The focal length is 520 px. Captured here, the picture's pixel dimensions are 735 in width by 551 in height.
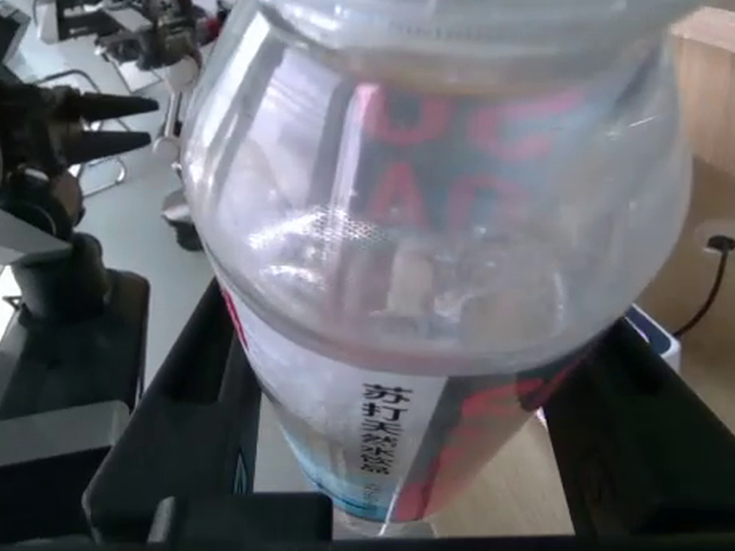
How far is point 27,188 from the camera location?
43.8 cm

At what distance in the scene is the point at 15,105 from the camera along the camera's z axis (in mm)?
404

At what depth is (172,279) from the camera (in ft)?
6.347

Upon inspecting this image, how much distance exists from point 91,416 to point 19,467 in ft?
0.199

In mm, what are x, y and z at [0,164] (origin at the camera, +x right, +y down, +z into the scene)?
(-302, -91, 410)

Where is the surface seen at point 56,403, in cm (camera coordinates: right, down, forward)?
(-27.1, 11.2, 43.9)

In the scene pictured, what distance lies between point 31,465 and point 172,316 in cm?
143.8

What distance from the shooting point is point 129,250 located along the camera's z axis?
214.9 cm

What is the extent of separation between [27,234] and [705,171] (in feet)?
2.502

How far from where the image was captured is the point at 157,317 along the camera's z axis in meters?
1.772

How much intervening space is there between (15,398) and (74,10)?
1640 mm

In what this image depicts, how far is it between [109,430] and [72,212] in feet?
0.699

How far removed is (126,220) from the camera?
2.385 m

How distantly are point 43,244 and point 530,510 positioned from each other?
47.8cm

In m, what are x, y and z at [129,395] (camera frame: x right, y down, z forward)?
(-0.214, 0.108, 0.458)

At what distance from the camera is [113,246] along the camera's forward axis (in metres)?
2.220

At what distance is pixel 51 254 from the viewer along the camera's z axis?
1.551 ft

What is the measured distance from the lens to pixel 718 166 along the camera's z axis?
0.645 meters
